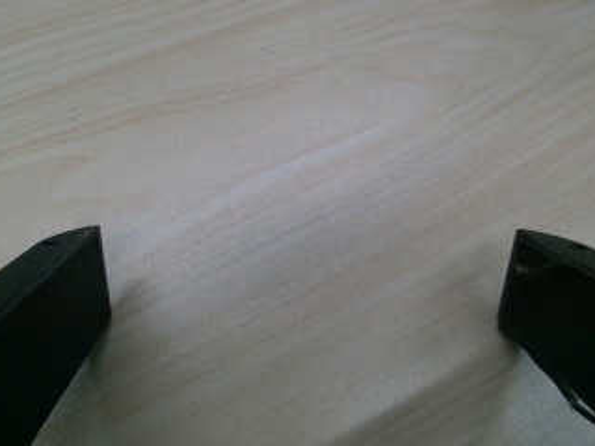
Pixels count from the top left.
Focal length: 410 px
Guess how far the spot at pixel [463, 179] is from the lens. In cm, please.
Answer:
12.1 centimeters
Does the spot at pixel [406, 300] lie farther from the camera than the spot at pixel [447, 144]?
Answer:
no
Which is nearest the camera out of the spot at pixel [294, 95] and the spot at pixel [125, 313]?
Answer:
the spot at pixel [125, 313]
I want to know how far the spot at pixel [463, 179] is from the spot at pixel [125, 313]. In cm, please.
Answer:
10.0 centimeters
